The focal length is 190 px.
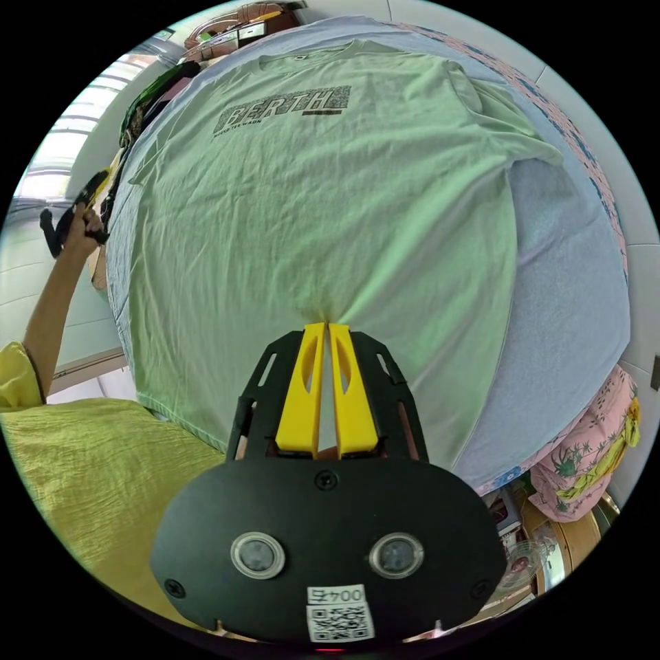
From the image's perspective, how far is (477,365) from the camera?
16.1cm

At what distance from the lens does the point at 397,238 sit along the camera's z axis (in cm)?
15.9

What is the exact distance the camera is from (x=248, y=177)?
173 millimetres

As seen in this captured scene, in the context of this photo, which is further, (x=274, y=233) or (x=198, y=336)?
(x=198, y=336)

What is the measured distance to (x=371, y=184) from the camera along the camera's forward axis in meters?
0.154

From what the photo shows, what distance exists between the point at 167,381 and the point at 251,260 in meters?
0.277

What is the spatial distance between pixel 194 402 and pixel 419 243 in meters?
0.378

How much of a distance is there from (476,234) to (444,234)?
0.035m

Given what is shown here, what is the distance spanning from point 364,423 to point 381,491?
0.027 meters

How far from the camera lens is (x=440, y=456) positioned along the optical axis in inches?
7.42

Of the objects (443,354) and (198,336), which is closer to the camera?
(443,354)

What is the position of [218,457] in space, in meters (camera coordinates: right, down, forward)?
(-0.211, 0.228, 0.271)

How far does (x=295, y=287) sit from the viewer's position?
0.187 meters

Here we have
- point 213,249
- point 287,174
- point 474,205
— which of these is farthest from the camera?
point 213,249

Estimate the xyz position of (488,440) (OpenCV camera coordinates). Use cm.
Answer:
(20.5, 14.0, 17.7)

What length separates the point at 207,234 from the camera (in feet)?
0.646

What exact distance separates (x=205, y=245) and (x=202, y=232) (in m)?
0.021

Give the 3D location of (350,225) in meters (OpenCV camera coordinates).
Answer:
(0.017, -0.103, 0.166)

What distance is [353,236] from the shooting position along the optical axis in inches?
6.57

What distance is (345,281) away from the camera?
0.176 metres

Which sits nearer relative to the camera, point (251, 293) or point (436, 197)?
point (436, 197)

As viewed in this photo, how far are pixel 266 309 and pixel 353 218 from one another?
0.129 meters

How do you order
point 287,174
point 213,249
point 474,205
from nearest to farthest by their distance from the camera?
point 474,205
point 287,174
point 213,249
